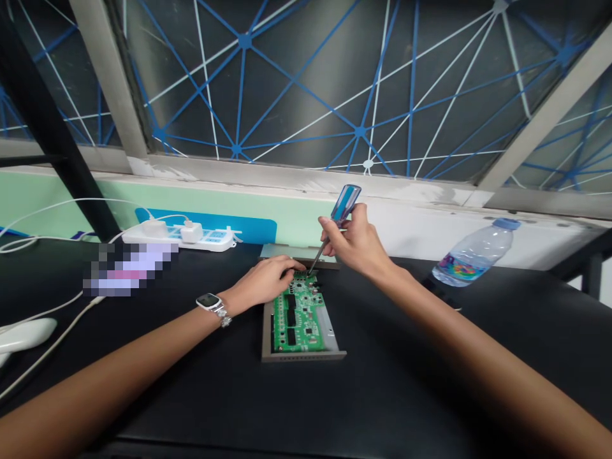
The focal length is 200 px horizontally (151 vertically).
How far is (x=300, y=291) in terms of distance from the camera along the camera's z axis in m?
0.362

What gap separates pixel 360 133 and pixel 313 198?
0.661 feet

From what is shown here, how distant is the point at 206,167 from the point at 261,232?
0.807 ft

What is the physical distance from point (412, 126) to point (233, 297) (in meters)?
0.537

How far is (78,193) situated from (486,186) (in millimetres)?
907

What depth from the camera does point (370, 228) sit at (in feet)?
0.924

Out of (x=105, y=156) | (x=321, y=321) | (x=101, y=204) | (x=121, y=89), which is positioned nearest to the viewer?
(x=321, y=321)

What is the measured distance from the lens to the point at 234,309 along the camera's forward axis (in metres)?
0.255

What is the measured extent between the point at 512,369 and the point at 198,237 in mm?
517

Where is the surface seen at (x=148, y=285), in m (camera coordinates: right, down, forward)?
(-0.323, 0.152, 0.385)

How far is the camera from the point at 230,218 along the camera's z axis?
0.475 m

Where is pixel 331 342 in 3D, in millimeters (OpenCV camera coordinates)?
(33, 208, 285)

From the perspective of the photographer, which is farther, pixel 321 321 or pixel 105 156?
pixel 105 156

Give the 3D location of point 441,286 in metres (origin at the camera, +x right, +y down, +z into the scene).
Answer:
(0.309, 0.175, 0.499)

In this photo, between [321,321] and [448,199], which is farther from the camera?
[448,199]

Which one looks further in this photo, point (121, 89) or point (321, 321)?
point (121, 89)

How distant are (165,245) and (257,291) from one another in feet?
0.913

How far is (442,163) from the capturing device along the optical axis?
489 millimetres

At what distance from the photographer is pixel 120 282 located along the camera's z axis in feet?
1.128

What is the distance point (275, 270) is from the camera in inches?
12.36

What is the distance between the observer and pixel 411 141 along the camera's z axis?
0.452 m

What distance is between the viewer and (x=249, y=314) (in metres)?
0.300

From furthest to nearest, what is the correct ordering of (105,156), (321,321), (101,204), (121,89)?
(105,156)
(101,204)
(121,89)
(321,321)
